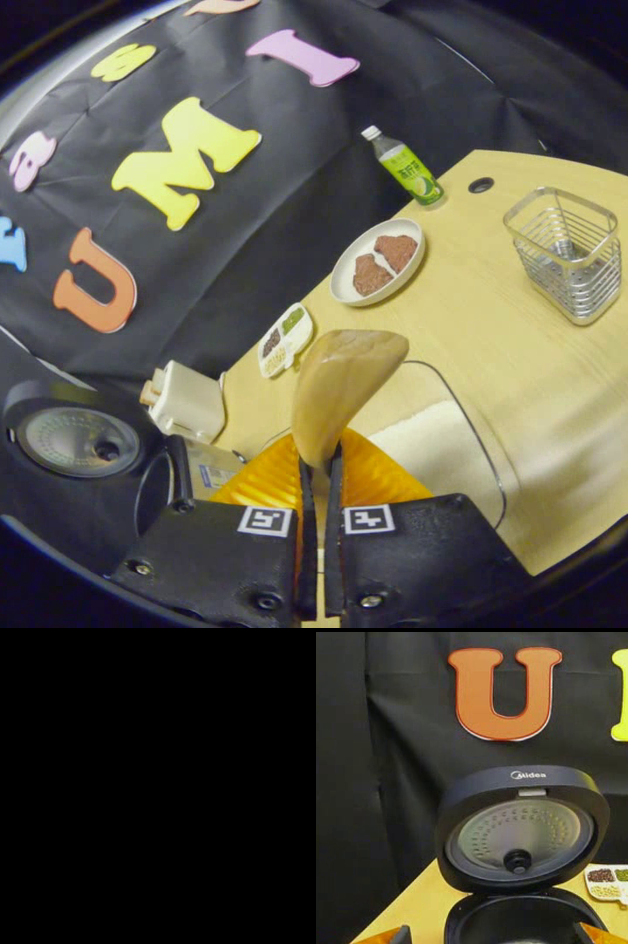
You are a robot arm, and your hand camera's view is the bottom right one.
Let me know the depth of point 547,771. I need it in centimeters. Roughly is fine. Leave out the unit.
36
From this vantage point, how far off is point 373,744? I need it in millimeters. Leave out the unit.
1017
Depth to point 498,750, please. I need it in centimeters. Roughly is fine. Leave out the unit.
93
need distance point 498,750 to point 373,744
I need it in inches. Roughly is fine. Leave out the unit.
15
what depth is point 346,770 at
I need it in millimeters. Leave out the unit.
934
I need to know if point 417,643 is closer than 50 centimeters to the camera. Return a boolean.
false
